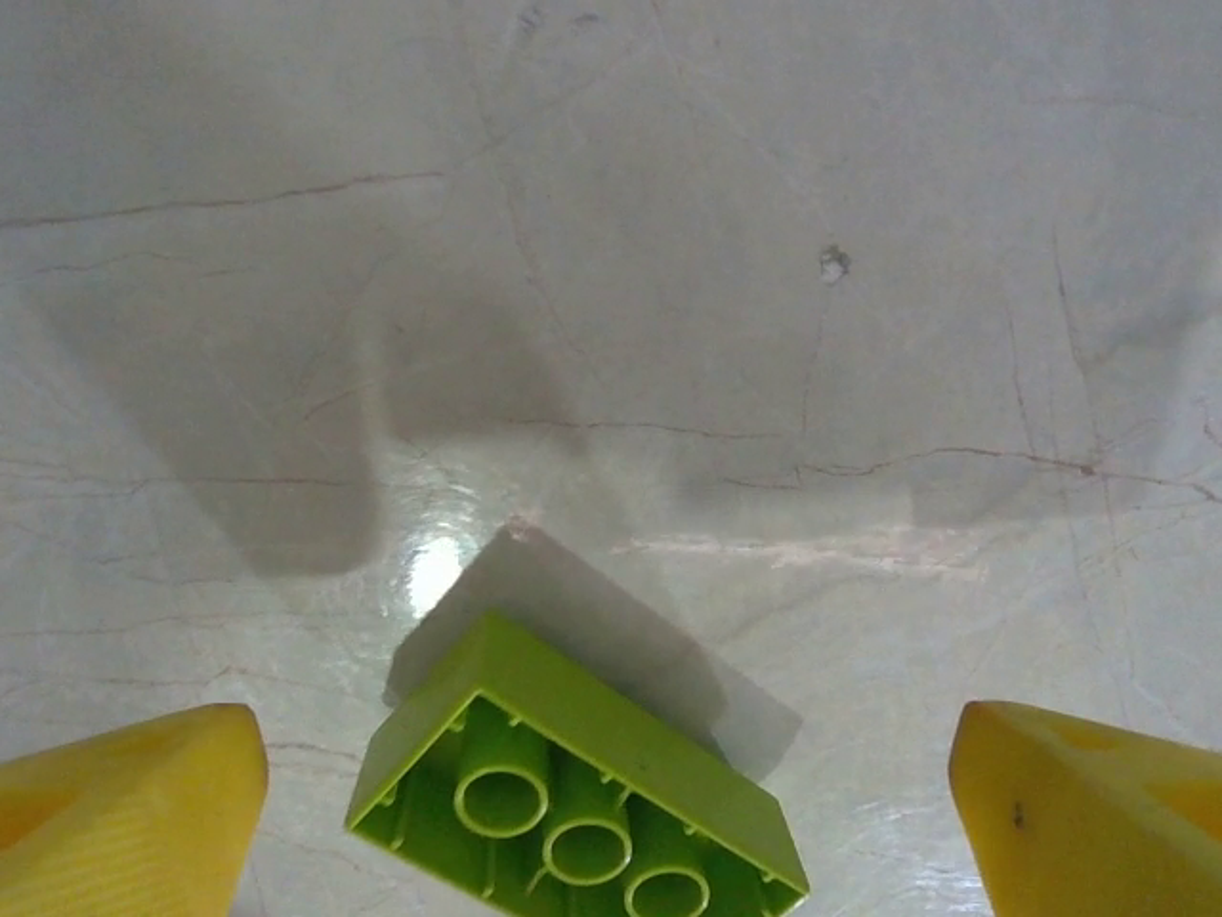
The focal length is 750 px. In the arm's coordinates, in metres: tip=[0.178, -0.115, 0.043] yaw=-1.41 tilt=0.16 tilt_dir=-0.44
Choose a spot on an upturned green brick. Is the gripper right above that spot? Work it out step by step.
Upturned green brick: at (573, 786)
Going straight down, the gripper lands at: (587, 622)
Error right in the picture ≈ -0.004 m
Error up in the picture ≈ -0.018 m
Picture right, in the arm's axes = (cos(yaw), sin(yaw)) = (cos(-1.41), sin(-1.41)) = (0.160, -0.987)
Picture up, in the arm's axes = (-sin(yaw), cos(yaw)) = (0.987, 0.160)
Move = error right × picture right + error up × picture up = -0.004 × (0.160, -0.987) + (-0.018) × (0.987, 0.160) = (-0.018, 0.001) m
Goal = tip + move = (0.178, -0.115) + (-0.018, 0.001) = (0.160, -0.114) m
Distance to move = √((-0.018)² + 0.001²) = 0.018 m
Lined up (within 0.02 m)? 0.018 < 0.02, so yes
